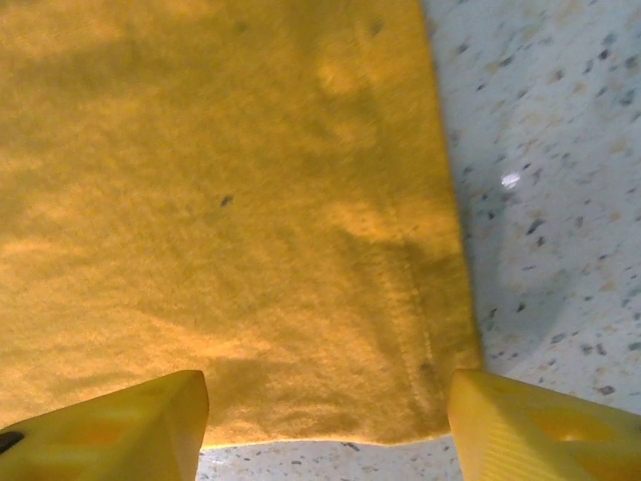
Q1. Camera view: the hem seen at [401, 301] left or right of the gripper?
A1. Right!

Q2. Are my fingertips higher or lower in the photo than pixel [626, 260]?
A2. The fingertips are lower in the photo.

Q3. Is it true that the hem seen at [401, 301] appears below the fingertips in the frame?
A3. No.

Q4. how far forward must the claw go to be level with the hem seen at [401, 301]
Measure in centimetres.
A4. 1.5 cm from the fingertips.

